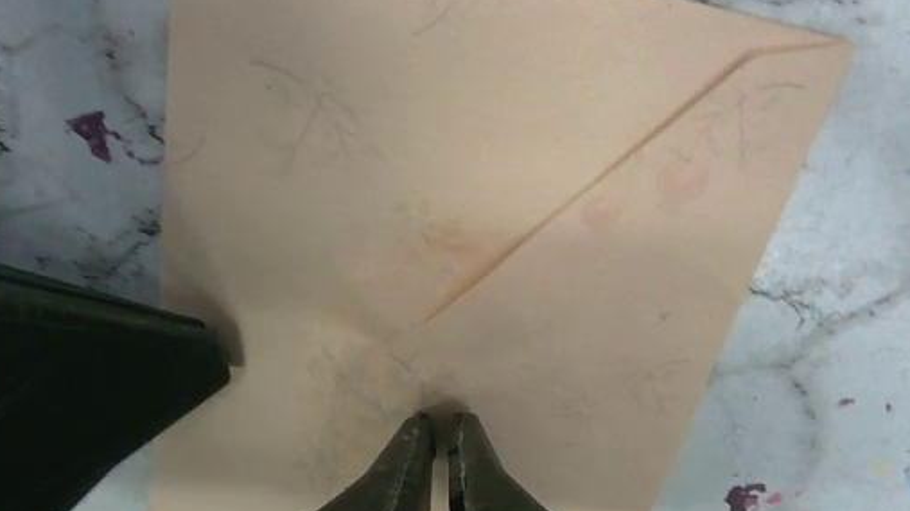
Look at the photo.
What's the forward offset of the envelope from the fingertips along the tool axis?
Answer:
23mm
